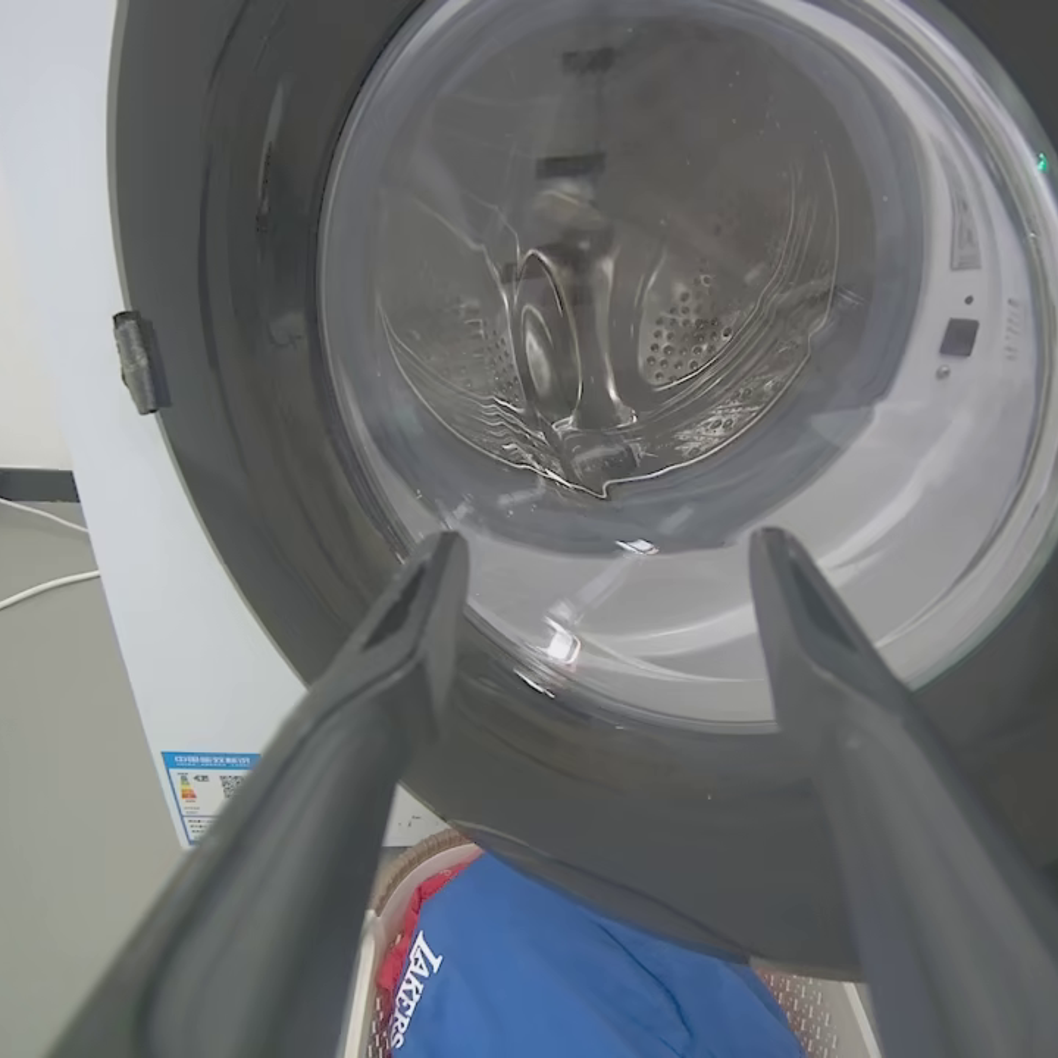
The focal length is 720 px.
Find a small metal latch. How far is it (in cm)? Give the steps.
Location: (135, 350)
Edges: (127, 312), (151, 412)
Size in pixels = √((151 − 127)² + (412 − 312)²) = 103 px
Real size ≈ 4.7 cm
Distance = focal length × real size ÷ size in pixels = 720 × 4.7 ÷ 103 = 32.9 cm
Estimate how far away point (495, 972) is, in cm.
42.5
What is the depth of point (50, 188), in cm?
32.6
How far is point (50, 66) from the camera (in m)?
0.303
